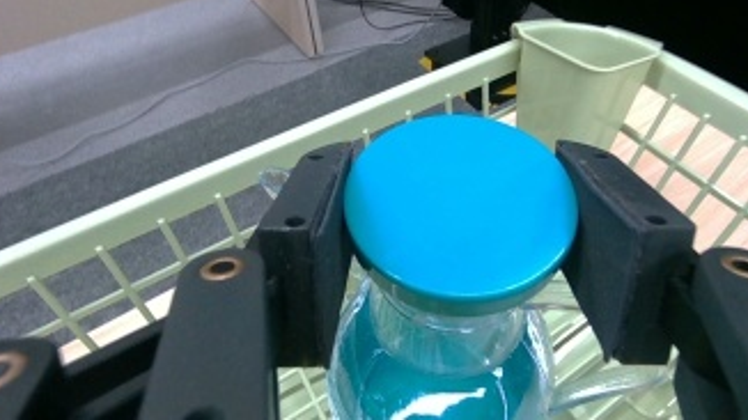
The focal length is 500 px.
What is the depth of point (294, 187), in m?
0.082
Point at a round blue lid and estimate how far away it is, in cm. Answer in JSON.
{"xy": [460, 200], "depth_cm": 8.1}
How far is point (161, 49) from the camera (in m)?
1.757
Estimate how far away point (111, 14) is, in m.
1.277
